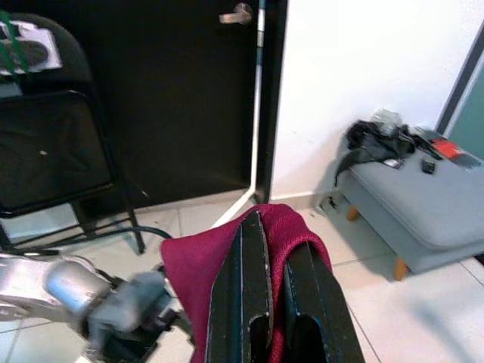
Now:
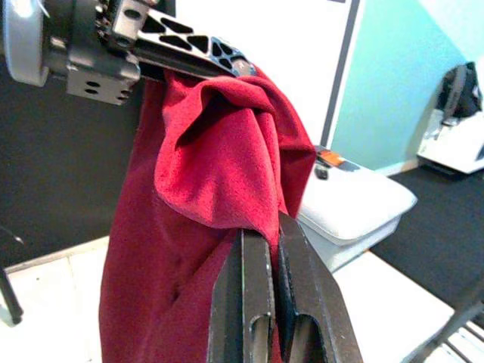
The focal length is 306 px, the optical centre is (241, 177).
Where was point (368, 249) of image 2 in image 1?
[472, 257]
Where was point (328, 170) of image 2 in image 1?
[438, 163]
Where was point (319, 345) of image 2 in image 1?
on the gripper
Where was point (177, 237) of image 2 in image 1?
hidden
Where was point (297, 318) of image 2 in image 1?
on the gripper
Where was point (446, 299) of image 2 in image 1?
out of view
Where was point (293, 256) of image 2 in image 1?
on the gripper
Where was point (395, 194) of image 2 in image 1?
out of view
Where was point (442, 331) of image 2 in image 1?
out of view
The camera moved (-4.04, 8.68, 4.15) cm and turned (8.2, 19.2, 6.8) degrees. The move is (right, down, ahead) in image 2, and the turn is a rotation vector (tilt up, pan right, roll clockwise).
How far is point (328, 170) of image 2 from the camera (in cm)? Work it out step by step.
Same point in image 1: (438, 163)
Lens distortion: small
Without the rotation = (438, 163) rotated by (-8.2, -19.2, -6.8) degrees = (315, 192)
Parallax in y = 192 - 170 = 22 px
Pixels from centre = 192 - 177 = 15 px
Depth = (focal length * move down - pixels from centre * move ahead) / parallax = (306 * 8.68 - 15 * 4.15) / 22 = (2656.08 - 62.25) / 22 = 2593.83 / 22 = 117.9 cm
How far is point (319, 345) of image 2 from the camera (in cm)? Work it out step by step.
Same point in image 1: it moves with the camera, so can't triangulate
Estimated depth ≈ 6.2 cm
